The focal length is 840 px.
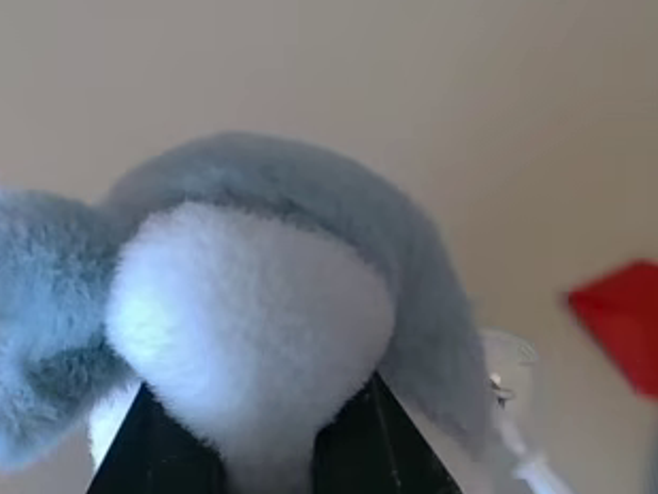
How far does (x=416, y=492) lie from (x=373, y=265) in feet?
0.102

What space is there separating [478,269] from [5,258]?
4.77 inches

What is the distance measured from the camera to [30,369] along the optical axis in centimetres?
10.3

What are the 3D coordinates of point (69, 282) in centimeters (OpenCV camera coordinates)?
(-3.2, 0.4, 10.0)

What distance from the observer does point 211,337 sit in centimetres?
9.3

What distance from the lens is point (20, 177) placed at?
211 mm

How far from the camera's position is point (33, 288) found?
0.330 feet

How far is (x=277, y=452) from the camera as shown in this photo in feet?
0.306

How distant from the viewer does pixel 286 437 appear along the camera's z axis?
0.094m

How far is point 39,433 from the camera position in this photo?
104 mm

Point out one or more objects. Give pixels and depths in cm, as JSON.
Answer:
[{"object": "grey-white plush toy", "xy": [237, 243], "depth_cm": 9.8}]

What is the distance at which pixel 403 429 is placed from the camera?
9.7 cm

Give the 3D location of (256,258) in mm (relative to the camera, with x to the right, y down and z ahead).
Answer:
(-9, 1, 98)
